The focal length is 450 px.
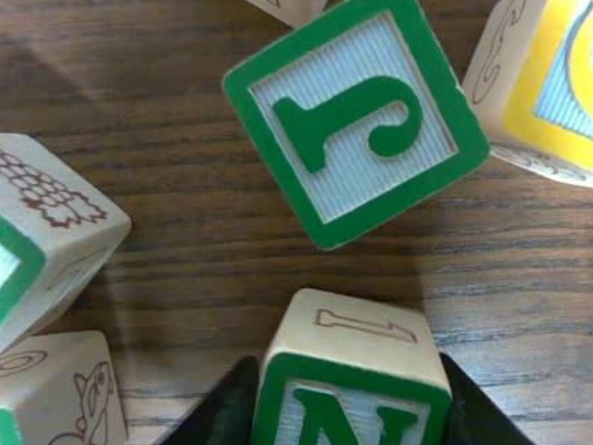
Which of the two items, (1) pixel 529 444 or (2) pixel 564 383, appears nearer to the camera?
(1) pixel 529 444

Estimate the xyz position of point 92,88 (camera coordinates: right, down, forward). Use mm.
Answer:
(-42, -28, 97)

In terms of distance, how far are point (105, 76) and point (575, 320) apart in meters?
0.117

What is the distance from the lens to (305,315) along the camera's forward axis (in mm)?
85

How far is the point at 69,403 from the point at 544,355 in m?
0.102

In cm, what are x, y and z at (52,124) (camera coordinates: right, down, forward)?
(-5.1, -2.1, 9.9)

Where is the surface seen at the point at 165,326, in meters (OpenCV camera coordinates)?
(-0.030, 0.024, 0.105)

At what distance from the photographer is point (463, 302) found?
0.099 m

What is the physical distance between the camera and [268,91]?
6.5 centimetres

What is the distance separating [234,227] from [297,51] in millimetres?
46

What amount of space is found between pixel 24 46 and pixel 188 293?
61 mm

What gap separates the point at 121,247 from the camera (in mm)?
102

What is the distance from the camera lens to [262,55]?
6.4cm

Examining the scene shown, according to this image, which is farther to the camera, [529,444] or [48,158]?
[48,158]

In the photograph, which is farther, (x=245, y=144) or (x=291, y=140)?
(x=245, y=144)

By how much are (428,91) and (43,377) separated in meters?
0.084

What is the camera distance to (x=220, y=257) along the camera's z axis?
3.98 inches

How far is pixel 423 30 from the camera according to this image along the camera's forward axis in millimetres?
61

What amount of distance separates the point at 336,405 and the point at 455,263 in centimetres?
4.5

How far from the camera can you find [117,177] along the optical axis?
0.327 ft

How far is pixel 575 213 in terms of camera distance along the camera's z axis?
0.307ft
